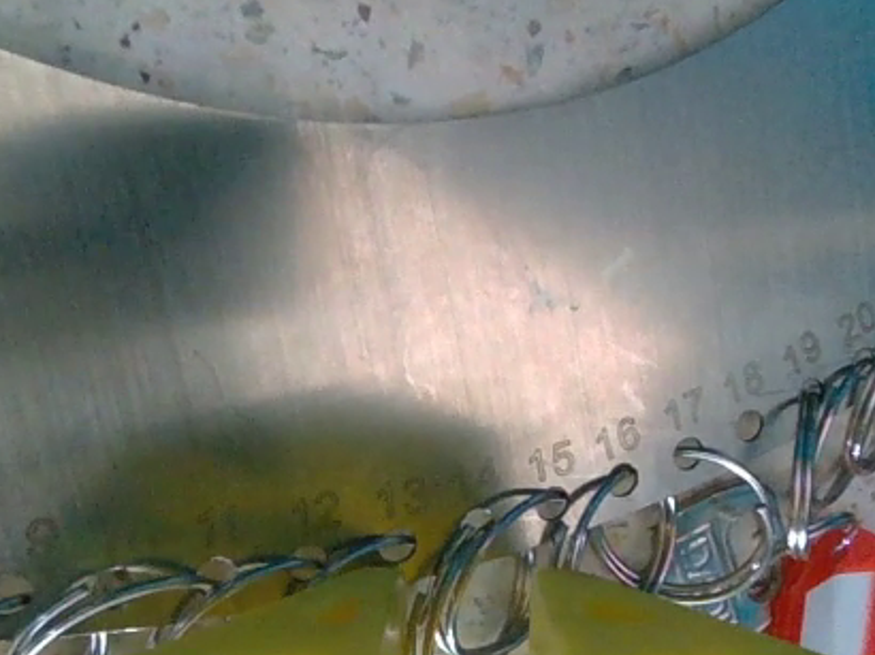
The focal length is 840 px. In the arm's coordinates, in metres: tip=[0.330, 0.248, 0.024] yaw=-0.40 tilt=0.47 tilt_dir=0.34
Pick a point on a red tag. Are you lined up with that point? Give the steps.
Red tag: pixel (833, 609)
Where the gripper would land: (437, 567)
Offset right in the picture ≈ 0.063 m
Offset up in the picture ≈ -0.019 m
Picture right, in the arm's axes = (cos(yaw), sin(yaw)) = (cos(-0.40), sin(-0.40)) = (0.921, -0.389)
Picture up, in the arm's axes = (-sin(yaw), cos(yaw)) = (0.389, 0.921)
Move = offset right · picture right + offset up · picture up = 0.063 · (0.921, -0.389) + (-0.019) · (0.389, 0.921) = (0.051, -0.042) m
Goal = tip + move = (0.330, 0.248) + (0.051, -0.042) = (0.381, 0.206) m
Length of the move = √(0.051² + (-0.042)²) = 0.066 m
Lined up (within 0.02 m)? 0.066 ≥ 0.02, so no
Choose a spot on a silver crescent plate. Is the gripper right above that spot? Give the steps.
Silver crescent plate: pixel (118, 321)
Where the gripper would land: (437, 567)
Offset right in the picture ≈ -0.035 m
Offset up in the picture ≈ 0.033 m
Picture right, in the arm's axes = (cos(yaw), sin(yaw)) = (cos(-0.40), sin(-0.40)) = (0.921, -0.389)
Picture up, in the arm's axes = (-sin(yaw), cos(yaw)) = (0.389, 0.921)
Move = offset right · picture right + offset up · picture up = -0.035 · (0.921, -0.389) + 0.033 · (0.389, 0.921) = (-0.019, 0.044) m
Goal = tip + move = (0.330, 0.248) + (-0.019, 0.044) = (0.311, 0.292) m
Length of the move = √((-0.019)² + 0.044²) = 0.048 m
Lined up (within 0.02 m)? 0.048 ≥ 0.02, so no
